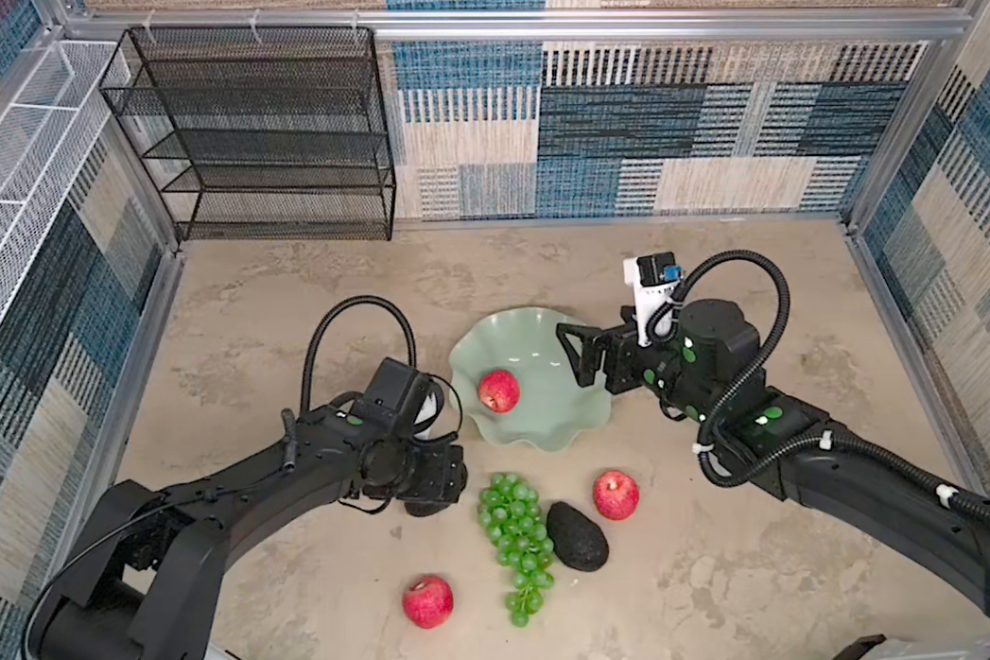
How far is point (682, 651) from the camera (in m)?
0.808
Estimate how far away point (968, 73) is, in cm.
98.2
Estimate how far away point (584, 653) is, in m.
0.809
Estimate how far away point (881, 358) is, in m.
1.058
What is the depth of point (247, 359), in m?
1.068
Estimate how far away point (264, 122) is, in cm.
111.2
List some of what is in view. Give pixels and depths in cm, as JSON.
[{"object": "green grape bunch", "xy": [512, 516], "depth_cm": 86.8}, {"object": "black wire shelf rack", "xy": [246, 132], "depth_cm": 112.5}]
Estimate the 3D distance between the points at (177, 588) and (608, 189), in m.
0.957
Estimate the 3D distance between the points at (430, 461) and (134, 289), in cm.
64.4
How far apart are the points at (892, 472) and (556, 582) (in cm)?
44.5
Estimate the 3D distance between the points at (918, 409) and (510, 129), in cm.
72.0
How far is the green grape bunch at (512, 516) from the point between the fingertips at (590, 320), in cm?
25.8
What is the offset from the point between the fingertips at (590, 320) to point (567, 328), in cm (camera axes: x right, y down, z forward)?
-3.2, 0.7, -5.1
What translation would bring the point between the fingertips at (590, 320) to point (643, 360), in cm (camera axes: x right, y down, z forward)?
4.0, 3.8, -10.0
